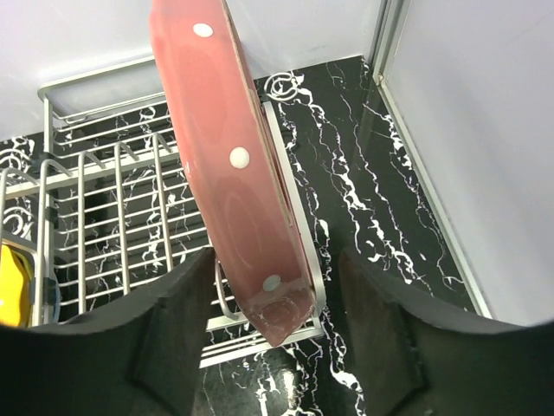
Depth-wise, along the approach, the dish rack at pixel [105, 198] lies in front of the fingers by 25.9 cm.
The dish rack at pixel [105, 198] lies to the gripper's left.
